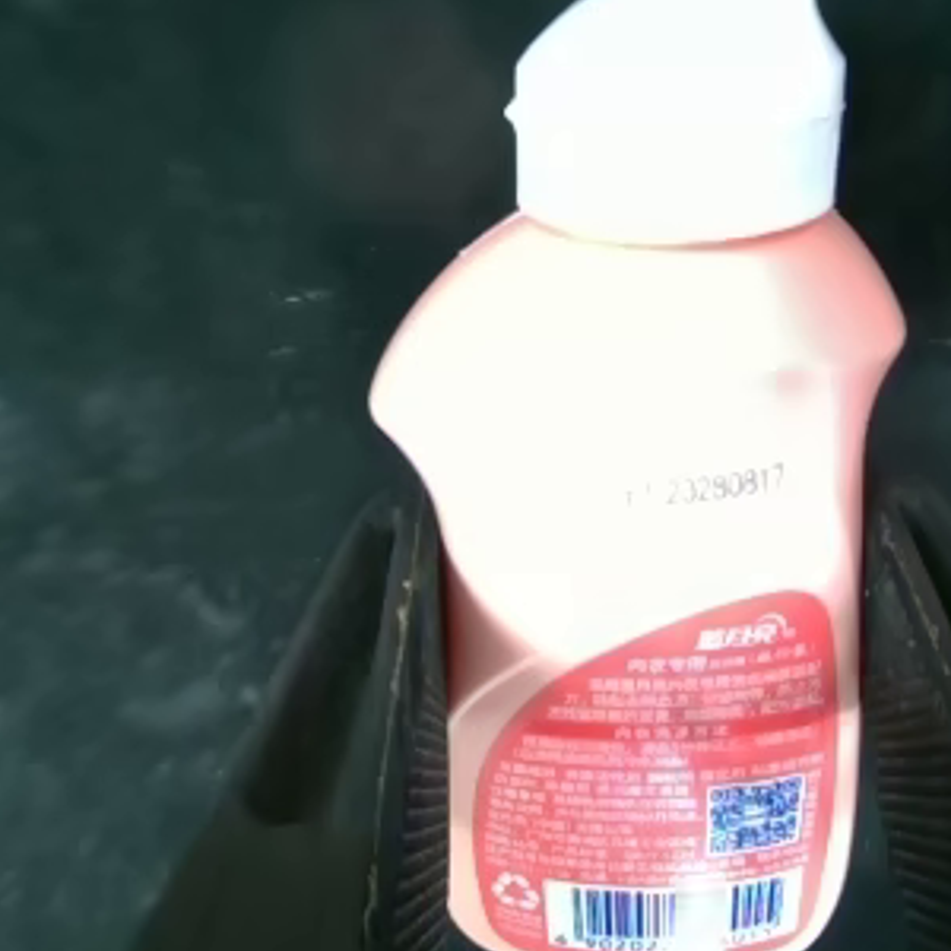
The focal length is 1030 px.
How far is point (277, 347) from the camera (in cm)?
13.6
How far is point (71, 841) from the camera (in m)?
0.171
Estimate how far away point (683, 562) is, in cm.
9.9
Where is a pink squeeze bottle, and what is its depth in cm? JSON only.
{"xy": [641, 356], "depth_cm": 9.3}
